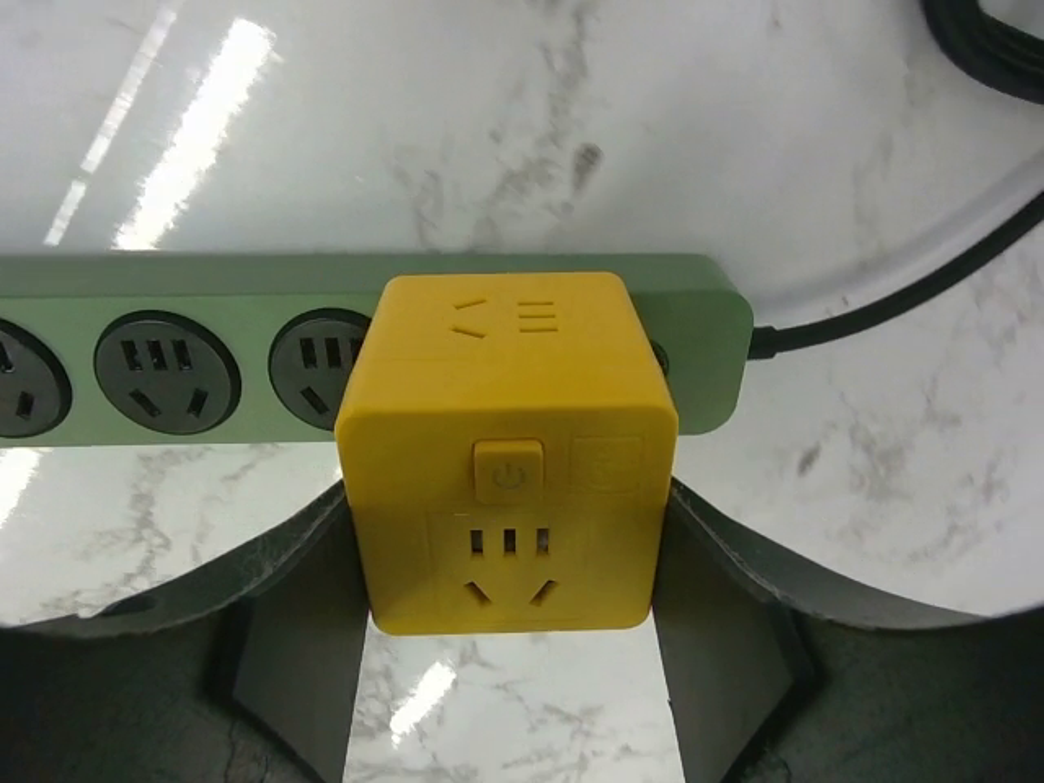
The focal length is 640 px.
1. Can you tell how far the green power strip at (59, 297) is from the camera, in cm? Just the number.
15.8
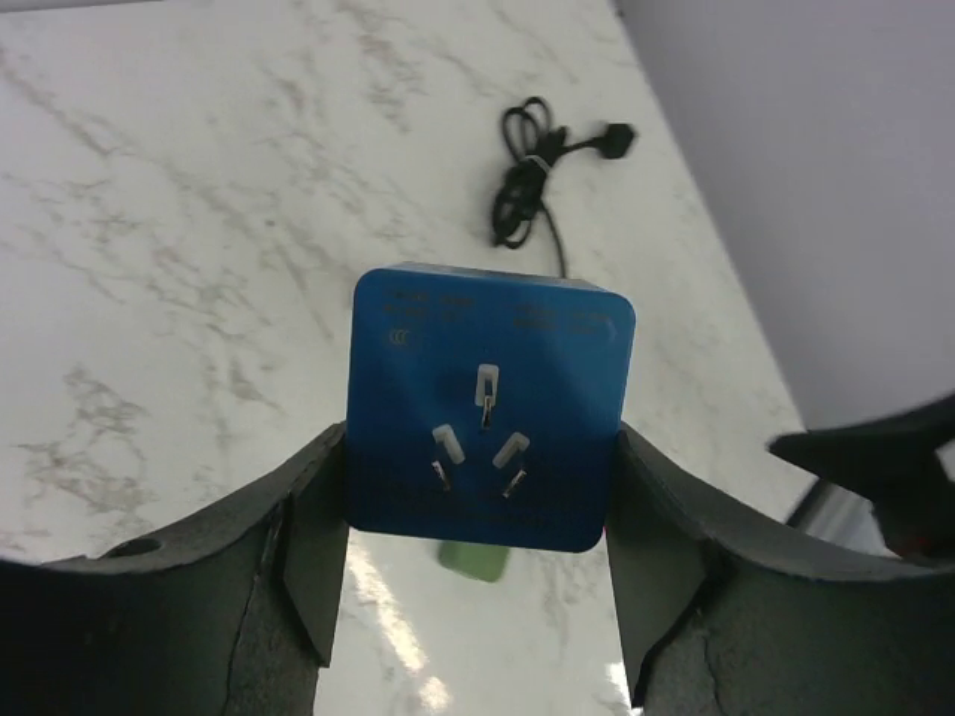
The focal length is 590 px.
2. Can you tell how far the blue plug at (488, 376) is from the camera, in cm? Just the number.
12.5
